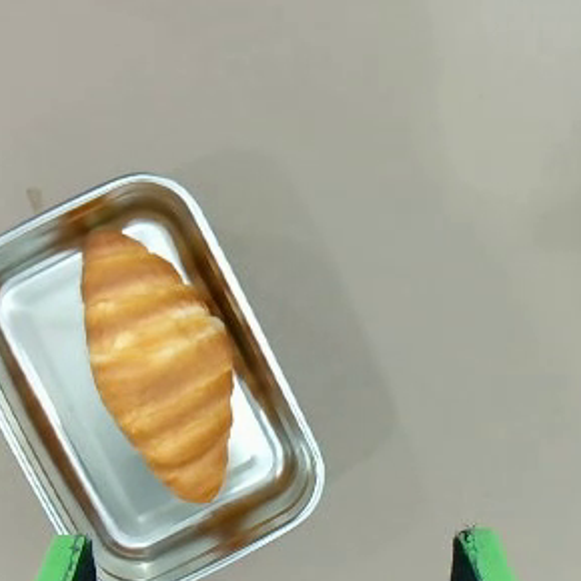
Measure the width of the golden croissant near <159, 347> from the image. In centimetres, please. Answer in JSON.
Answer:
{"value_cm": 6.8}
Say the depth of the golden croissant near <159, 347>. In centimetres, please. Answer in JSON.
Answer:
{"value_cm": 33.8}
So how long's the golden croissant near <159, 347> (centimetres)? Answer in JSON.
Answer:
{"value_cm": 12.3}
